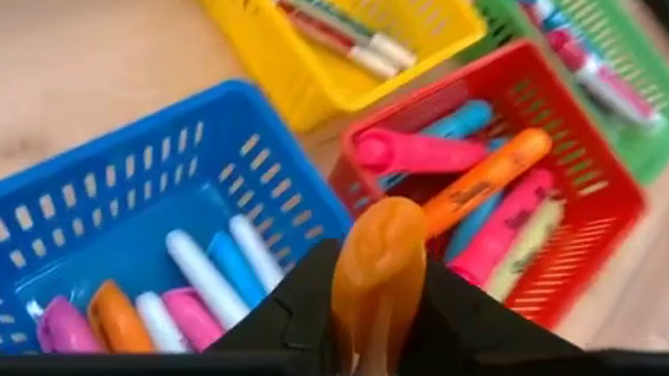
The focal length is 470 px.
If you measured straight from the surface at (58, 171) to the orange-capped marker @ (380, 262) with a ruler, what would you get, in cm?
10.6 centimetres

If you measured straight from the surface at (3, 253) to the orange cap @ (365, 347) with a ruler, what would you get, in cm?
12.8 centimetres

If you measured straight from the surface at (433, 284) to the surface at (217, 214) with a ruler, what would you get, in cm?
14.0 centimetres

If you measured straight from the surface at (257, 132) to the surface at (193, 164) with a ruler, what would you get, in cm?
3.5 centimetres

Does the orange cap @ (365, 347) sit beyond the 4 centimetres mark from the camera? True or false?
True.

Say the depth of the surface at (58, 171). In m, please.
0.132 metres or so.

